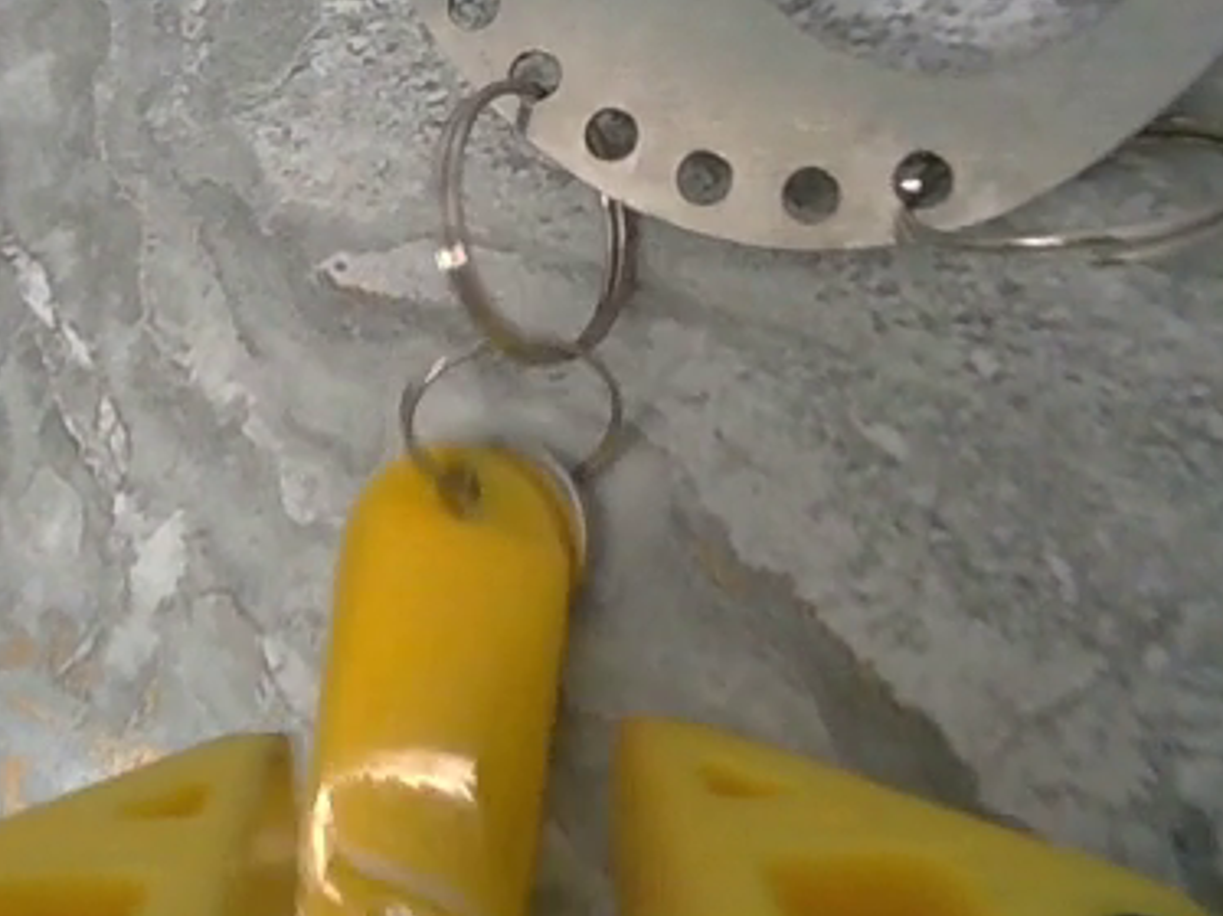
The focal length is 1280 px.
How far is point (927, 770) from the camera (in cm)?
9.5
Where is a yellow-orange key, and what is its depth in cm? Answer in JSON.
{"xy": [462, 547], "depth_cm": 10.4}
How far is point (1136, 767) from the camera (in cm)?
9.0
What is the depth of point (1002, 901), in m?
0.065
